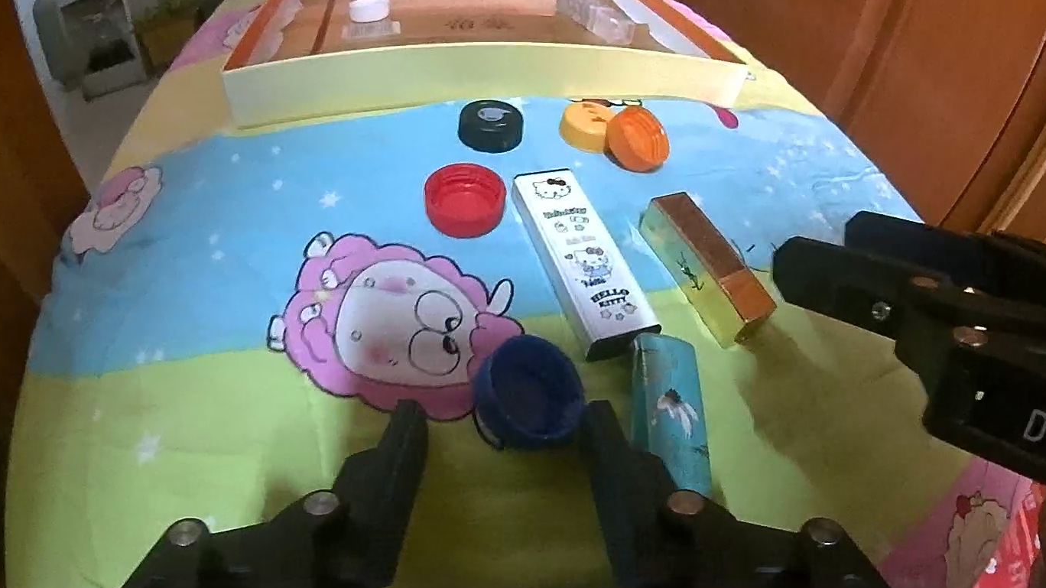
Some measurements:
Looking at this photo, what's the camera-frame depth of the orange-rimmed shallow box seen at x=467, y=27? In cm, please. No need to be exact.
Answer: Maybe 29 cm.
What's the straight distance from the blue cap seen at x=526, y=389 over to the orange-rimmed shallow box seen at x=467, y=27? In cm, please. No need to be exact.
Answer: Around 27 cm.
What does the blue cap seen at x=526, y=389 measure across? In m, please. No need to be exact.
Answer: Just about 0.03 m.
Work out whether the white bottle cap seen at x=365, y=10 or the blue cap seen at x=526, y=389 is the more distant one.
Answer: I think the white bottle cap.
